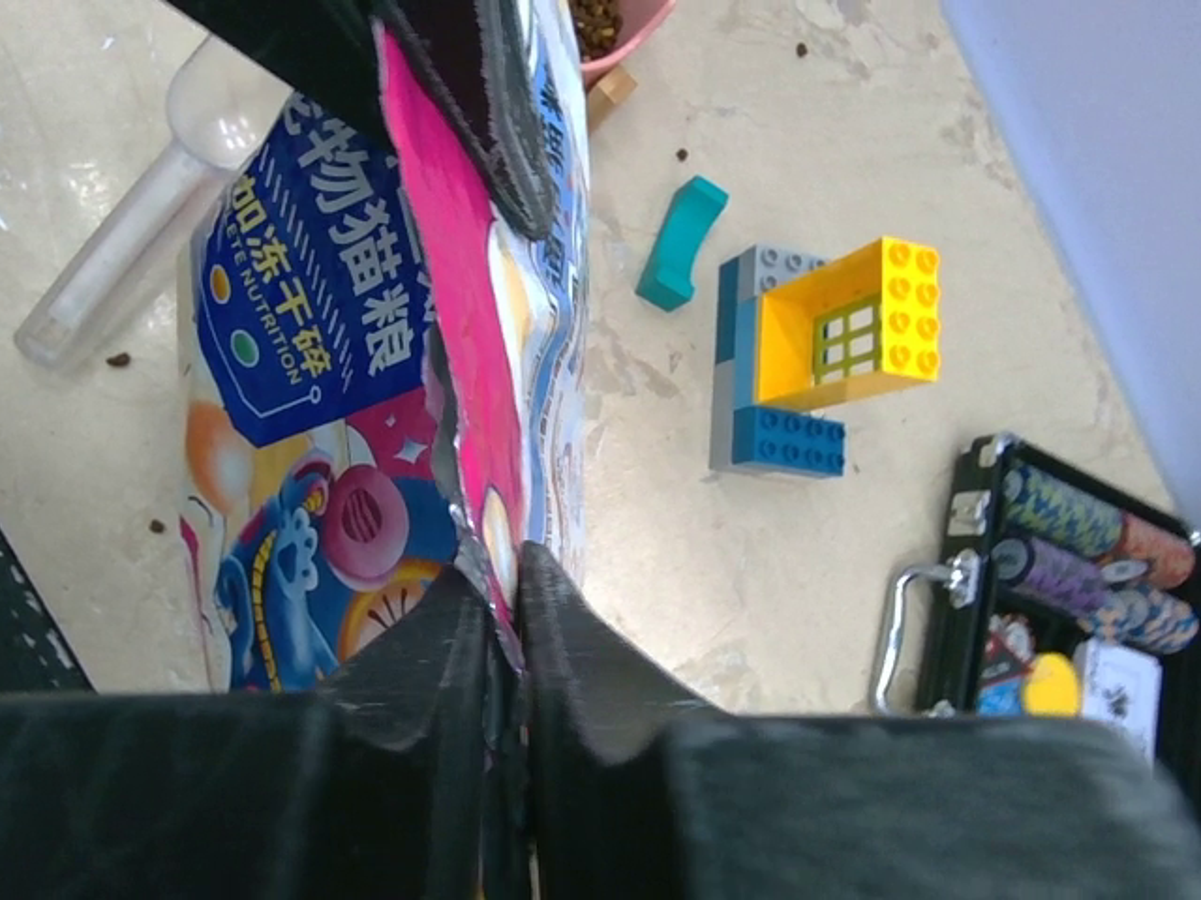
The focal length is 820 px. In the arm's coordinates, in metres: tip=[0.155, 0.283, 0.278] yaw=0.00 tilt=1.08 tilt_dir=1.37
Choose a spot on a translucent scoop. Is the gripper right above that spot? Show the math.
Translucent scoop: pixel (228, 94)
Where the gripper would land: (311, 633)
Error right in the picture ≈ -0.059 m
Error up in the picture ≈ 0.258 m
Picture right, in the arm's axes = (cos(yaw), sin(yaw)) = (cos(0.00), sin(0.00)) = (1.000, 0.000)
Picture up, in the arm's axes = (-sin(yaw), cos(yaw)) = (0.000, 1.000)
Move = error right · picture right + error up · picture up = -0.059 · (1.000, 0.000) + 0.258 · (0.000, 1.000) = (-0.059, 0.258) m
Target = tip + move = (0.155, 0.283) + (-0.059, 0.258) = (0.096, 0.541) m
Length of the move = √((-0.059)² + 0.258²) = 0.265 m
Lined up (within 0.02 m)? 0.265 ≥ 0.02, so no
